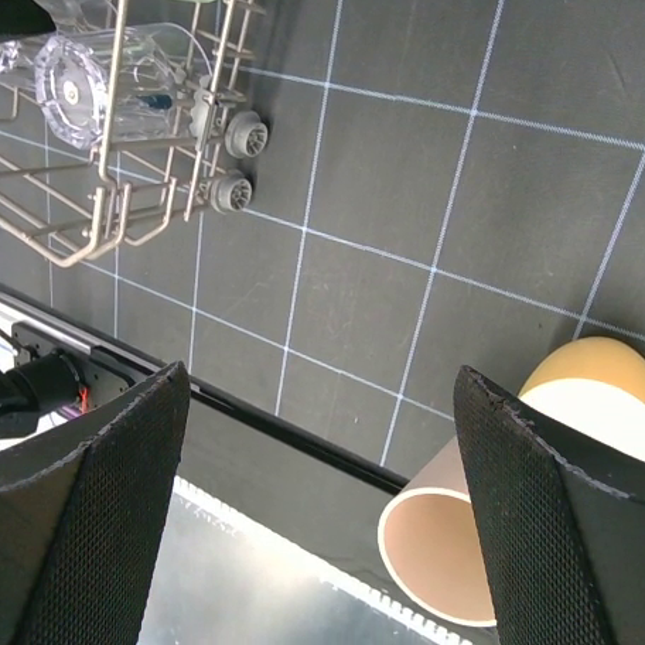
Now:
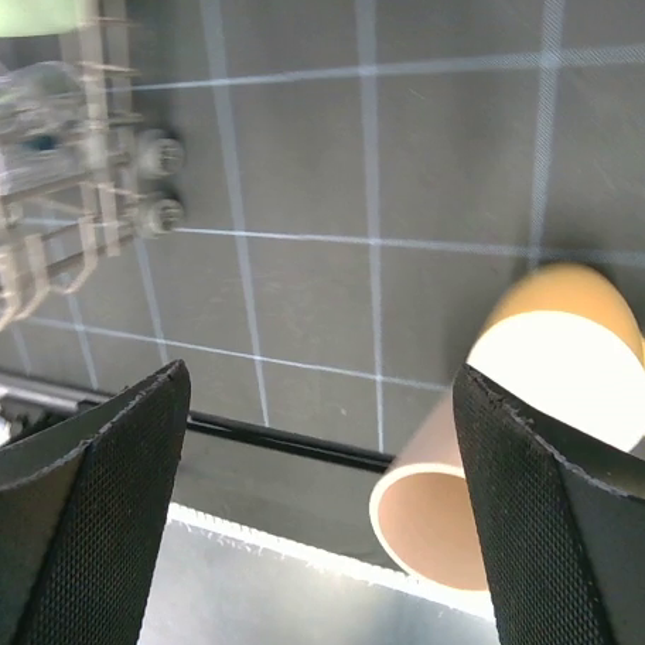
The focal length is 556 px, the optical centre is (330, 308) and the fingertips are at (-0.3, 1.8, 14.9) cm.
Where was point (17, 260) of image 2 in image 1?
[103, 205]
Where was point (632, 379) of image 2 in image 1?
out of view
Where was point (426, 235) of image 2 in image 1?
[484, 276]
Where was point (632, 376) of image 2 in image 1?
out of view
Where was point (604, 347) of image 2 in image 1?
[640, 422]
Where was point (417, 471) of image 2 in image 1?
[427, 495]
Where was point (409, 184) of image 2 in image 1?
[481, 226]
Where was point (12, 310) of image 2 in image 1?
[85, 250]
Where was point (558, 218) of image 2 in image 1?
[616, 295]
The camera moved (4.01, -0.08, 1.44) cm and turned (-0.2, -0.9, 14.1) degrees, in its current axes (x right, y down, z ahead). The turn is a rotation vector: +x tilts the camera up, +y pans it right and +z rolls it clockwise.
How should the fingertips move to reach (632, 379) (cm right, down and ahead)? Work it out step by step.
In image 1: out of view, so can't triangulate
Depth ≈ 24.3 cm
Right of the camera ≈ 13.4 cm
Down from the camera ≈ 3.2 cm
Offset = (right, down, depth) − fingertips = (13.4, 3.2, 24.3) − (-0.3, 1.8, 14.9) = (13.7, 1.4, 9.4) cm
Would closing now pinch that exact spot? no
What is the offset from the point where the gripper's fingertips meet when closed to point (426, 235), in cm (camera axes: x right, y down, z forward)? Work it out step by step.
In image 1: (484, 276)
Lens distortion: small
With the camera's turn undone = (484, 276) rotated by (0.2, 0.9, -14.1) degrees = (481, 236)
Shift in x = 481 − 426 = 55 px
Pixels from centre = 481 − 330 = 151 px
Depth = (focal length × move right − pixels from centre × move ahead) / shift = (556 × 4.01 − 151 × 1.44) / 55 = (2229.56 − 217.44) / 55 = 2012.12 / 55 = 36.6 cm
Right of the camera = (x − centre x) × depth / focal length = (426 − 330) × 36.6 / 556 = 6.3 cm
Down from the camera = (y − centre y) × depth / focal length = (235 − 308) × 36.6 / 556 = -4.8 cm
Offset = (right, down, depth) − fingertips = (6.3, -4.8, 36.6) − (-0.3, 1.8, 14.9) = (6.6, -6.6, 21.7) cm
Would closing now pinch that exact spot? no
